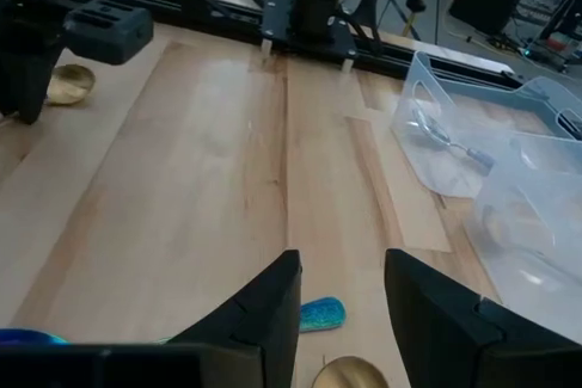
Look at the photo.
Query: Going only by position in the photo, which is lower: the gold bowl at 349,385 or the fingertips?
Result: the gold bowl at 349,385
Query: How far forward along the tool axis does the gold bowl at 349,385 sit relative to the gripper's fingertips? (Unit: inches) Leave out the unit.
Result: 2.1
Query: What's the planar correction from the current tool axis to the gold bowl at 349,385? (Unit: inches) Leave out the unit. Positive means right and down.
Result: [0.3, 4.0]
